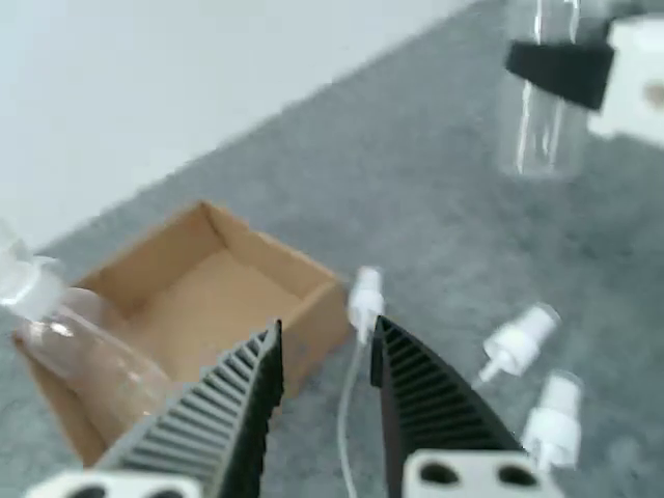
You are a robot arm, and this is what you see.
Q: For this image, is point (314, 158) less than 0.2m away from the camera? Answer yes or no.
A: no
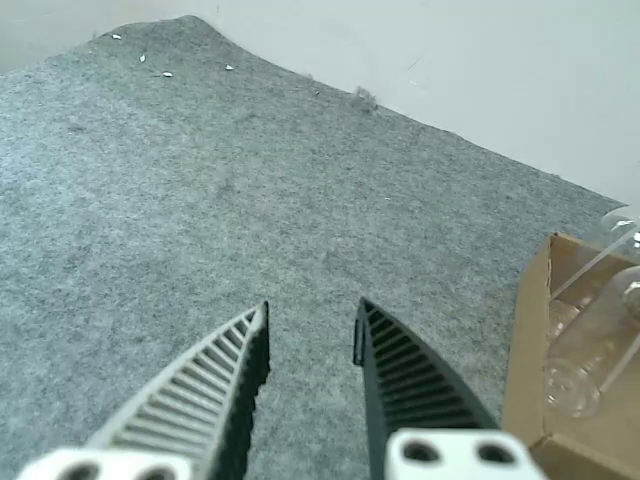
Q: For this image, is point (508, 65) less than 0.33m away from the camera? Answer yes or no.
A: no
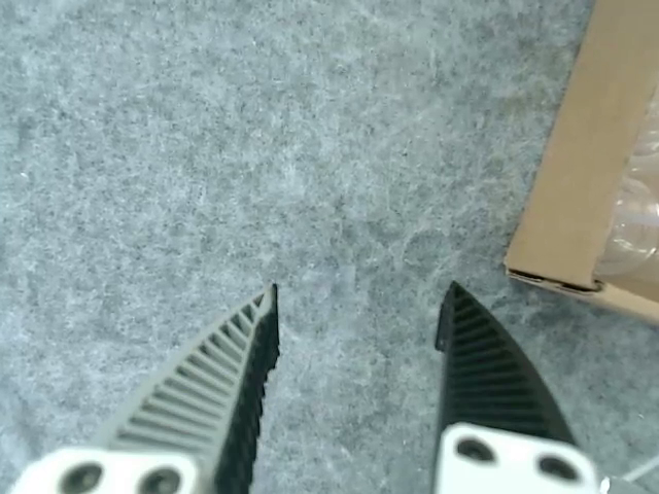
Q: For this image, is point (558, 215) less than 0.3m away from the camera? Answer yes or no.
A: yes
